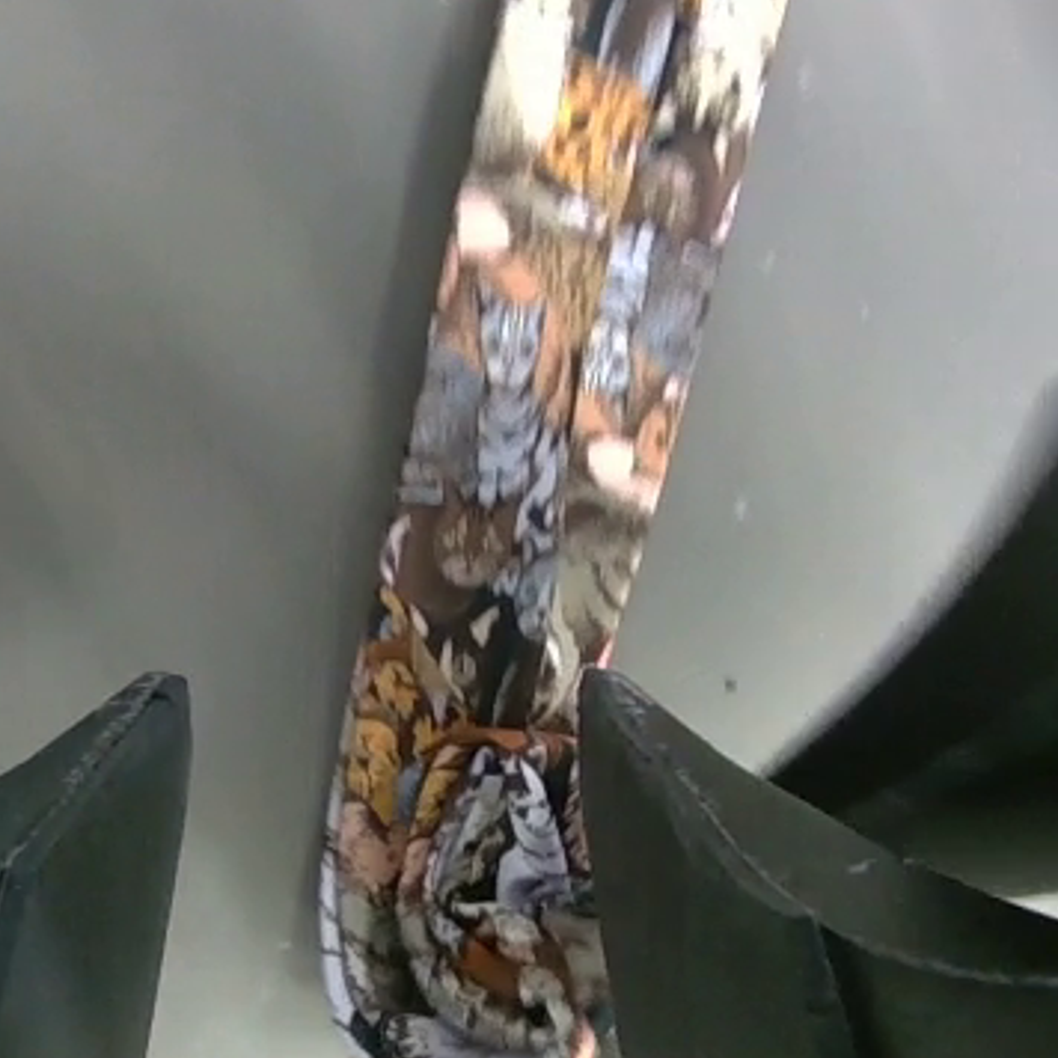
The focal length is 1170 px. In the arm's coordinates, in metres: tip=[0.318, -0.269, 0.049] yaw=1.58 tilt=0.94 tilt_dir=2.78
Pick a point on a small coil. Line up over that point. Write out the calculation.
Small coil: at (459, 979)
Where the gripper would land: (290, 673)
Gap right in the image ≈ 0.018 m
Gap up in the image ≈ -0.043 m
Image right, in the arm's axes = (cos(yaw), sin(yaw)) = (cos(1.58), sin(1.58)) = (-0.009, 1.000)
Image up, in the arm's axes = (-sin(yaw), cos(yaw)) = (-1.000, -0.009)
Move = gap right * image right + gap up * image up = 0.018 * (-0.009, 1.000) + (-0.043) * (-1.000, -0.009) = (0.043, 0.018) m
New position = tip + move = (0.318, -0.269) + (0.043, 0.018) = (0.361, -0.251) m
Length of the move = sqrt(0.043^2 + 0.018^2) = 0.047 m
Lined up before moving (within 0.02 m)? 0.047 >= 0.02, so no
